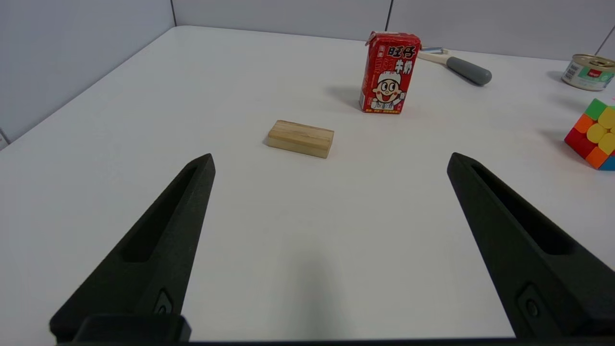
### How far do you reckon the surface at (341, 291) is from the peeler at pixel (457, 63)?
Approx. 45.0 cm

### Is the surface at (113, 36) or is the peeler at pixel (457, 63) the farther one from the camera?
The peeler at pixel (457, 63)

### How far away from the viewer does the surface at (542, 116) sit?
Approx. 40.8 cm

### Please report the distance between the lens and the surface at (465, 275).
Approx. 21.6 cm

